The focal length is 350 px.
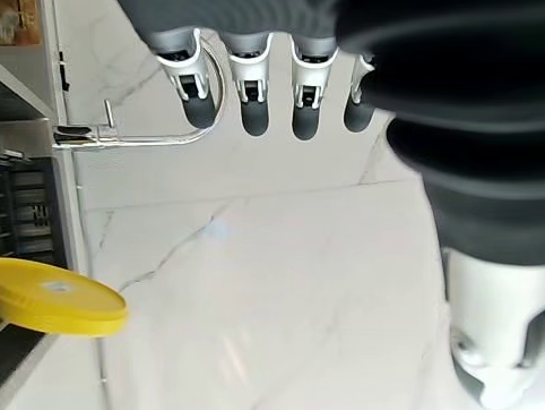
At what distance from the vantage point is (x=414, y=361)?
0.980 metres

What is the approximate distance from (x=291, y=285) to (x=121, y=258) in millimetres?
389

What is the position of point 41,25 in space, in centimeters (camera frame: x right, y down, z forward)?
(-39.6, -31.0, 65.7)

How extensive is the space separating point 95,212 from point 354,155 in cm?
61.9

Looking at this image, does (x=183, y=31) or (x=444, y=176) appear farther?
(x=183, y=31)

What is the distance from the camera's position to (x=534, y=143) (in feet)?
0.190

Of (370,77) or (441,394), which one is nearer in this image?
(370,77)

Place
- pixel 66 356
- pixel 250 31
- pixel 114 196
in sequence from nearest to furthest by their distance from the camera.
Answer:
1. pixel 250 31
2. pixel 66 356
3. pixel 114 196

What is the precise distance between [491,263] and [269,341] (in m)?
0.858

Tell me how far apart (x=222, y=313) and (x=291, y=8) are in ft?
2.743

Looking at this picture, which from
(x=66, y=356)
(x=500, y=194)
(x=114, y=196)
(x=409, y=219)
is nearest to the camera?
(x=500, y=194)

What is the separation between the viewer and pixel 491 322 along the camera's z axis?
0.341 ft

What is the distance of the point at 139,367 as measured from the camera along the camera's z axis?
2.622 ft

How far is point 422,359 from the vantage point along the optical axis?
0.987 m

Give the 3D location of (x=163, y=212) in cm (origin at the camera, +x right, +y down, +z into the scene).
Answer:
(-24.0, 1.6, 81.3)

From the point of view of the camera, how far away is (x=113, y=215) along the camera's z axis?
78.5 cm

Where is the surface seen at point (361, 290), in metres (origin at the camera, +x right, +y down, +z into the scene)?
(0.241, 0.232, 0.928)

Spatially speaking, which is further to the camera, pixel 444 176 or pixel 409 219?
pixel 409 219

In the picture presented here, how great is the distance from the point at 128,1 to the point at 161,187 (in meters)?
0.760

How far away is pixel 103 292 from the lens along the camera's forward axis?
1.723 ft

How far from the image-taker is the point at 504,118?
52 mm

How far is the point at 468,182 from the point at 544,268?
3.5 centimetres

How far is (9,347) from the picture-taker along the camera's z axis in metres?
0.409
